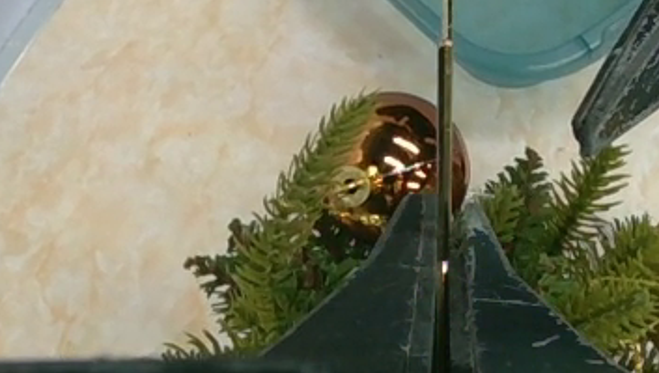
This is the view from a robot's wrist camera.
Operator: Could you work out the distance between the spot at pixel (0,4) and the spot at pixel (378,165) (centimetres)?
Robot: 59.9 centimetres
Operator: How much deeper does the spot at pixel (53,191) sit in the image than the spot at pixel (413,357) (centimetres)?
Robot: 59.1 centimetres
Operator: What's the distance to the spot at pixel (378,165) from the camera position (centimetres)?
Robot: 23.2 centimetres
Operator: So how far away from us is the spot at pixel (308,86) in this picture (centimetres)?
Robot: 67.3 centimetres
